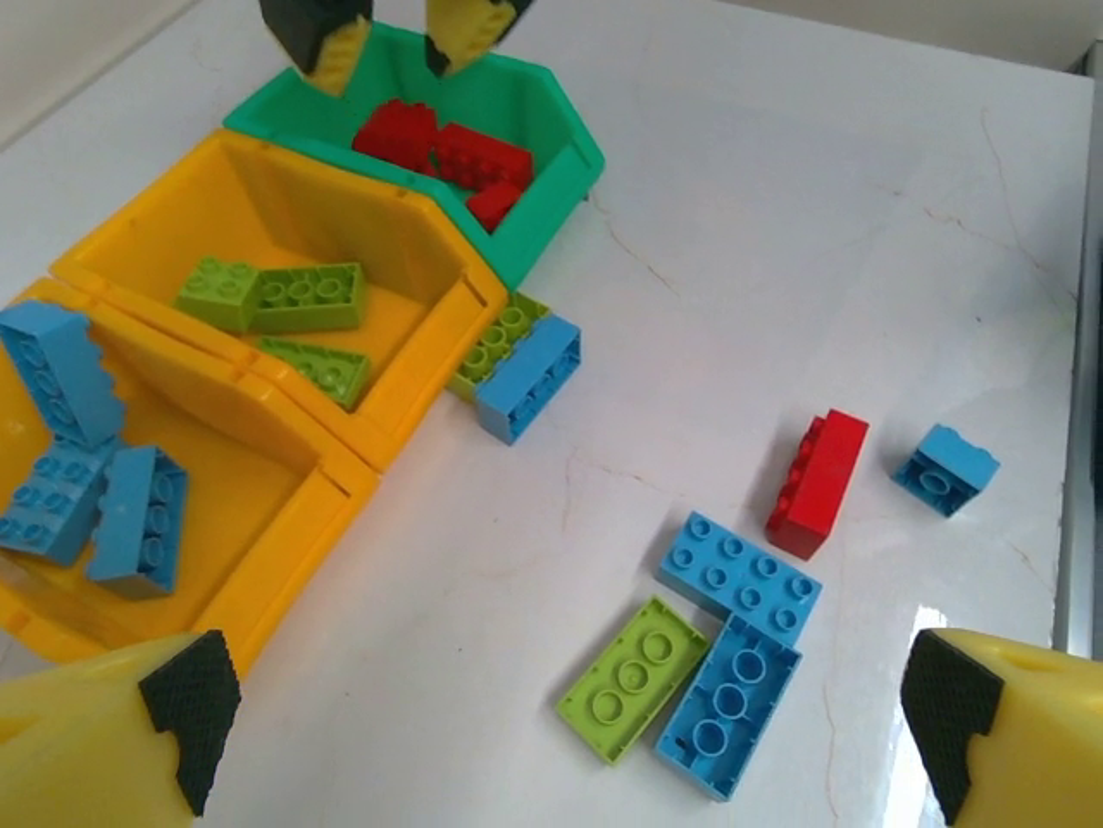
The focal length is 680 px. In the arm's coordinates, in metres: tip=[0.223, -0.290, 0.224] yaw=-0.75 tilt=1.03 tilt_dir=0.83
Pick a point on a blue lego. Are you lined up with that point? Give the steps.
Blue lego: at (517, 366)
Spot straight below the gripper: (578, 790)
Error right in the picture: about -0.025 m
Error up in the picture: about 0.182 m
Picture right, in the arm's axes = (cos(yaw), sin(yaw)) = (cos(-0.75), sin(-0.75)) = (0.732, -0.682)
Picture up, in the arm's axes = (-sin(yaw), cos(yaw)) = (0.682, 0.732)
Move = error right * picture right + error up * picture up = -0.025 * (0.732, -0.682) + 0.182 * (0.682, 0.732) = (0.106, 0.150) m
Goal = tip + move = (0.223, -0.290) + (0.106, 0.150) = (0.329, -0.140) m
Length of the move = sqrt(0.106^2 + 0.150^2) = 0.184 m
Lined up (within 0.02 m)? 0.184 >= 0.02, so no
